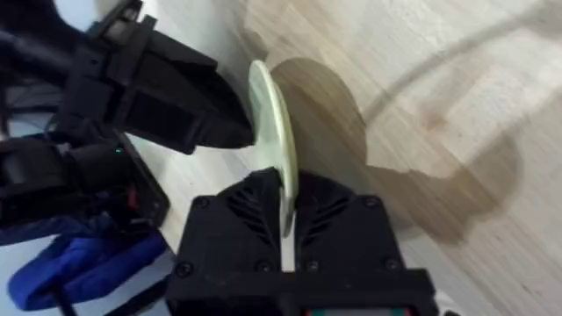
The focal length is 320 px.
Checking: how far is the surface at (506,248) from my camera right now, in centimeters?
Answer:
16.6 centimeters
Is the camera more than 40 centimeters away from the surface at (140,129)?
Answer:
no
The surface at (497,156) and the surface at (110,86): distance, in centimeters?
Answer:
20.4 centimeters
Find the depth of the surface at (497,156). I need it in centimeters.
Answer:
15.8 centimeters
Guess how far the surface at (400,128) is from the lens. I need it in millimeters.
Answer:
186 millimeters
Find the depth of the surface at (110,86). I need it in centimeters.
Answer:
17.5 centimeters
